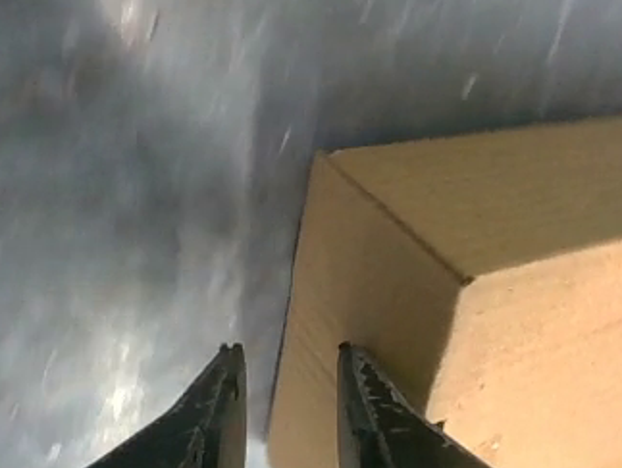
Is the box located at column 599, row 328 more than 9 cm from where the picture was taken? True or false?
true
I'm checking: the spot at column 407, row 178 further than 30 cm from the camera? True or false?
false
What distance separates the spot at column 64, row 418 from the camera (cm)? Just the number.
16.3
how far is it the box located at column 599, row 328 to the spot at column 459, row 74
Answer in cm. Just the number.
6.1
